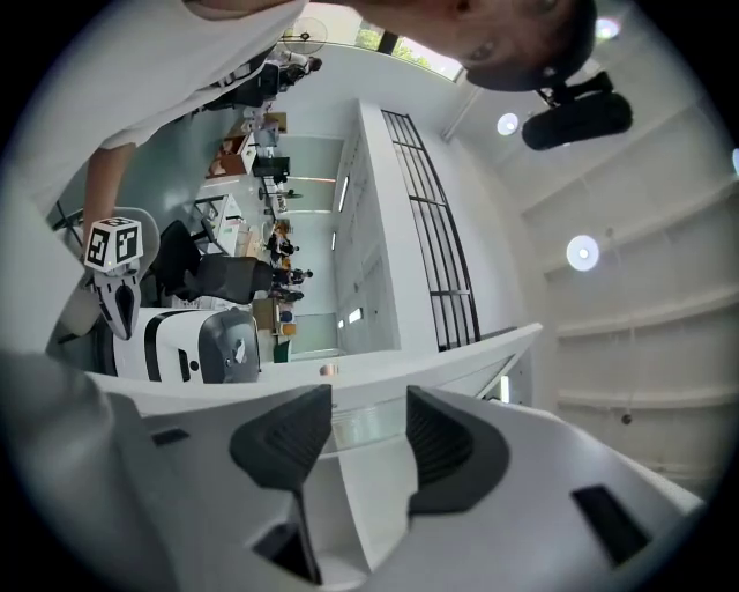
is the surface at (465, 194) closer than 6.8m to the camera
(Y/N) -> Y.
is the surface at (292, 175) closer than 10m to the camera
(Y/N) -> Y.
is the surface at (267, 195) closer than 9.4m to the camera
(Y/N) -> Y.
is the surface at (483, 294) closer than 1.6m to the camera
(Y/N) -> N.
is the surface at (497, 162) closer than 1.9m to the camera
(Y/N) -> N.
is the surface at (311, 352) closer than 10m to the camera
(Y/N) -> Y.
